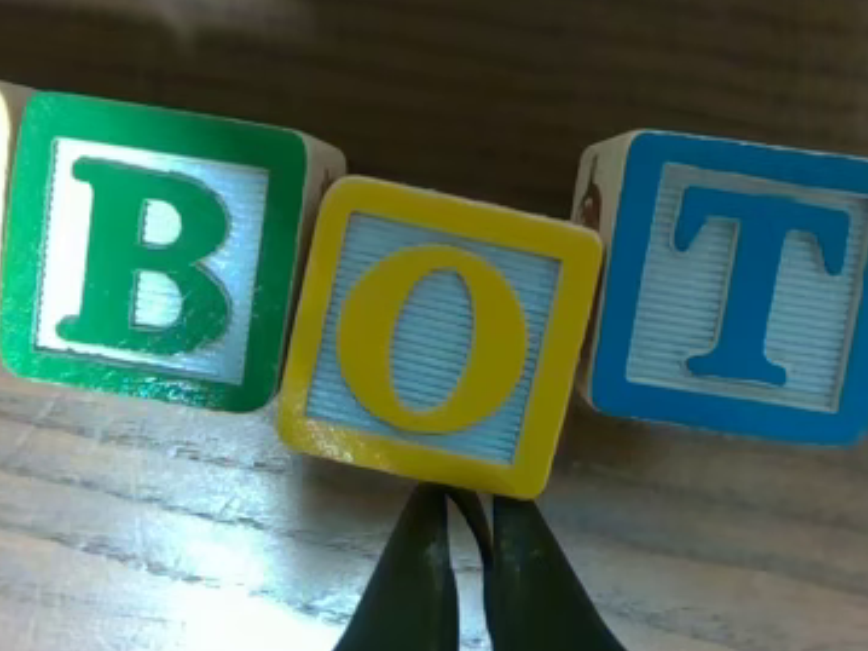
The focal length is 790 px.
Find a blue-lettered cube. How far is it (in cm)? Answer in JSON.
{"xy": [755, 231], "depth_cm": 8.0}
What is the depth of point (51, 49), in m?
0.109
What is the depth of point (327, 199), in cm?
8.1
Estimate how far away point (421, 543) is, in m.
0.076
